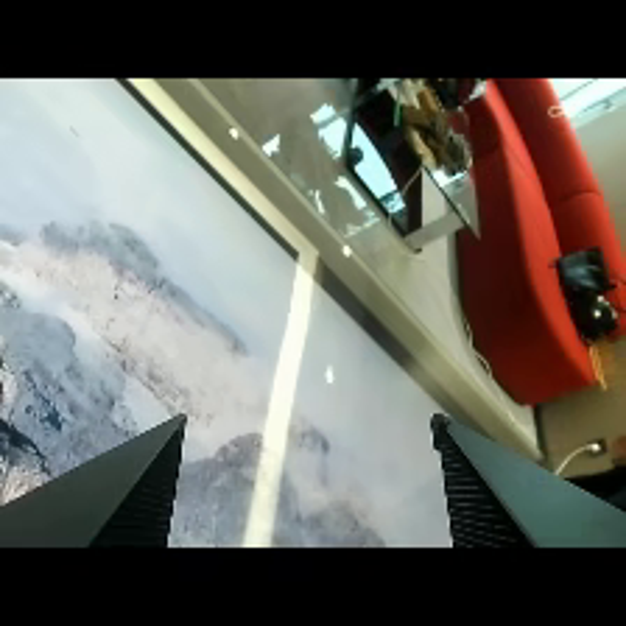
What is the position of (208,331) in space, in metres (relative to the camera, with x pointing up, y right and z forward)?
(-0.007, -0.084, 0.665)

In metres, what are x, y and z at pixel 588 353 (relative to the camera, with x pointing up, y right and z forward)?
(-0.145, 1.466, 3.328)

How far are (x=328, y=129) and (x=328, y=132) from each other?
0.020m

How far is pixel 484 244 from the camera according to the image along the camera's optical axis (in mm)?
3413

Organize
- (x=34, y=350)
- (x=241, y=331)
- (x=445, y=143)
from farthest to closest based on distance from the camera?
(x=445, y=143) → (x=241, y=331) → (x=34, y=350)

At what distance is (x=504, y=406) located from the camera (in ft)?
10.238

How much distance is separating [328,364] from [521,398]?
2711mm

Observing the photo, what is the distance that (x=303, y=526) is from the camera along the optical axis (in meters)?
0.666

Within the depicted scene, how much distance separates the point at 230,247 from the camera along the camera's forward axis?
2.460 ft

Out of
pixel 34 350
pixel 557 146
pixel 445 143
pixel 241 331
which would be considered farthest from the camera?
pixel 557 146

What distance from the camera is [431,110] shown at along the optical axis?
2.883 m

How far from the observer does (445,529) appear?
894 mm

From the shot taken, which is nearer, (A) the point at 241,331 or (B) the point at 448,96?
(A) the point at 241,331

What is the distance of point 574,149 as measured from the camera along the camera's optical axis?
4.236m

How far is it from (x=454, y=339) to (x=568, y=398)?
87.3 centimetres

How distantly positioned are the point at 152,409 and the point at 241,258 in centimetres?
25.0

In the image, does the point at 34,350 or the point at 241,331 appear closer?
the point at 34,350

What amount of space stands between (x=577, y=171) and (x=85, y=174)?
4111mm

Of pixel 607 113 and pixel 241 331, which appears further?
pixel 607 113

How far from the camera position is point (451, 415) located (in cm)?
105.8

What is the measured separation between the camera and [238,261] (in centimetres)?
75.3

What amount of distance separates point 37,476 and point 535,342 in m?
2.891

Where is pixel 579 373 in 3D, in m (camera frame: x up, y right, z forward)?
(-0.230, 1.353, 3.161)
